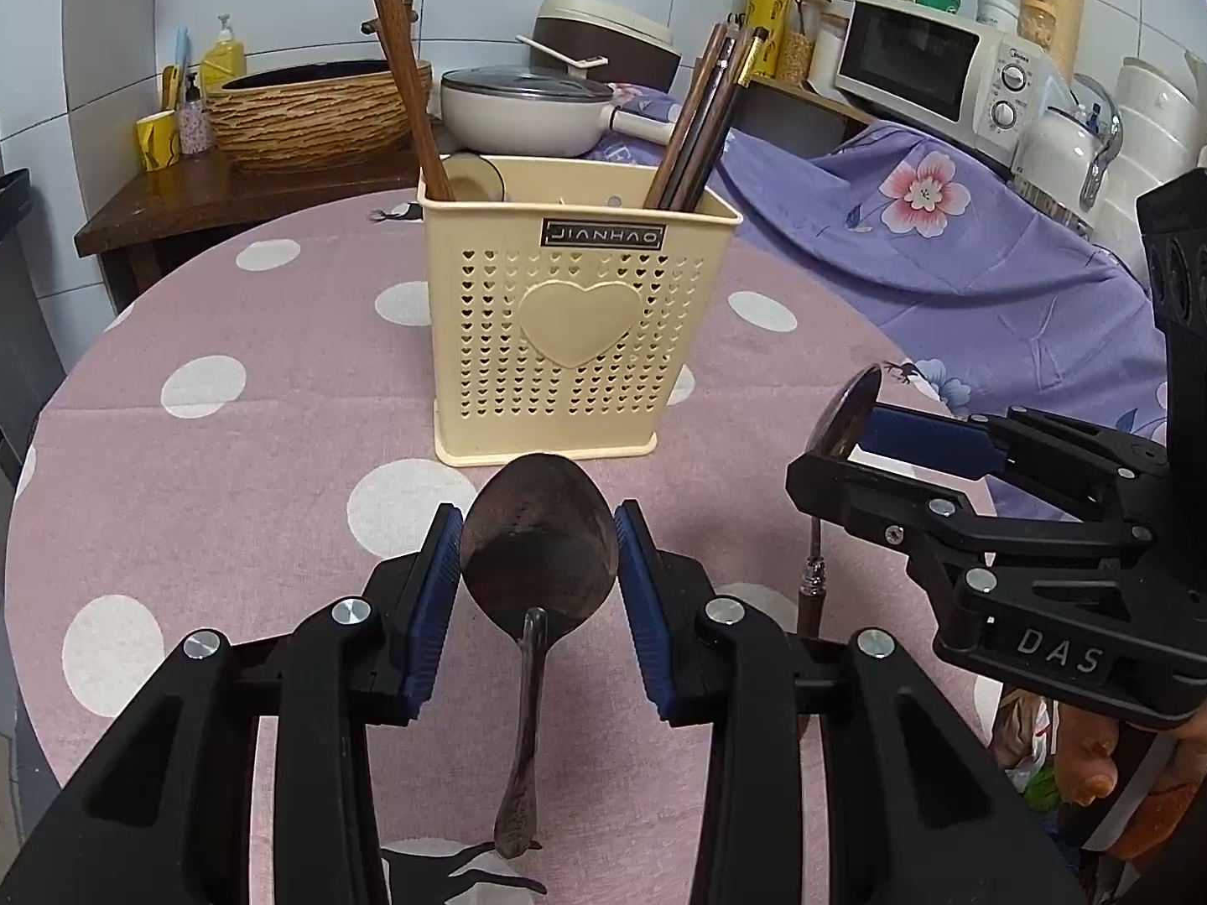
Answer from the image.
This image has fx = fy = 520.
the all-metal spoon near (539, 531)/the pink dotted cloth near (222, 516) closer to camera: The all-metal spoon.
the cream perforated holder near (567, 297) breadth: 13.1 cm.
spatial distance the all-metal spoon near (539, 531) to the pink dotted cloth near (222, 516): 21.9 cm.
